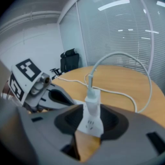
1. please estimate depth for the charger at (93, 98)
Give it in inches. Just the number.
3.9
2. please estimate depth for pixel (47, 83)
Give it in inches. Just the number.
5.4
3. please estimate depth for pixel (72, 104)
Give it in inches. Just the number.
6.0
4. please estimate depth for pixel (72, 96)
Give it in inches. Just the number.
9.9
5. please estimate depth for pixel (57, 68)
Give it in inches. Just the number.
71.3
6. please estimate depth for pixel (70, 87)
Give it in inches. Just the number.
13.1
